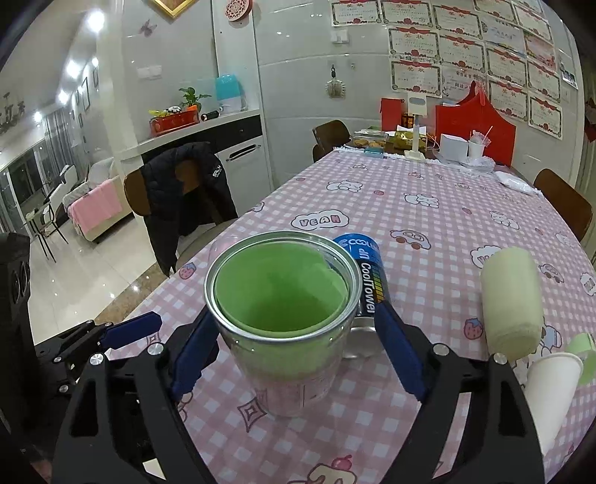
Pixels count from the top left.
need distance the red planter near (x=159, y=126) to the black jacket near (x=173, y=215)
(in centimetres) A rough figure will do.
53
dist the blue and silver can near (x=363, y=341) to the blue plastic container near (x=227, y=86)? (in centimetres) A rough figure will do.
158
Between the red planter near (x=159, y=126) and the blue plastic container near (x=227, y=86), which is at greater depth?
blue plastic container
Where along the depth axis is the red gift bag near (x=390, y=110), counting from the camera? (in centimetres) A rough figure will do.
90
